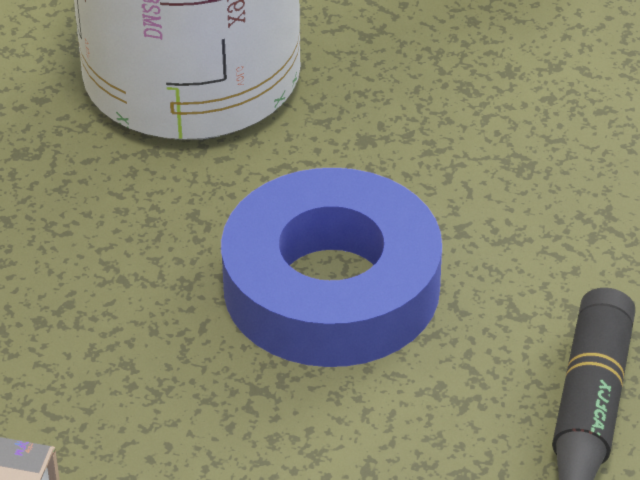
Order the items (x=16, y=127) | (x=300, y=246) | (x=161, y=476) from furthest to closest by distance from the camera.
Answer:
(x=16, y=127) → (x=300, y=246) → (x=161, y=476)

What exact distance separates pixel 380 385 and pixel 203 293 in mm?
66

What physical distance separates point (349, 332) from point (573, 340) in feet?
0.22

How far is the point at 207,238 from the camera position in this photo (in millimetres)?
693

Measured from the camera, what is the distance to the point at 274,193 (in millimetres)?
679

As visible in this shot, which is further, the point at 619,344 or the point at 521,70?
the point at 521,70

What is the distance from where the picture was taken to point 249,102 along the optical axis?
71.5 cm

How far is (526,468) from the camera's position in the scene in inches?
24.63

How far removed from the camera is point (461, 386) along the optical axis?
64.8 cm

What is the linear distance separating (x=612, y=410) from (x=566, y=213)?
0.312 feet

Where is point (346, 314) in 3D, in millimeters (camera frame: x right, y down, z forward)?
(8, 22, 643)

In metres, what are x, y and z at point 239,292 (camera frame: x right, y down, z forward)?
(-0.024, 0.016, 0.652)

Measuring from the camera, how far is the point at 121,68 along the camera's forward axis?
704mm

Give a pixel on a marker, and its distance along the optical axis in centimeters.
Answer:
(593, 383), 62.6 centimeters

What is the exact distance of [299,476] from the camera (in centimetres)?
62.4

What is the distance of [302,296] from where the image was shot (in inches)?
25.51

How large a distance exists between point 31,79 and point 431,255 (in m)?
0.17

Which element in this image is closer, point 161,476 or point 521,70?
point 161,476
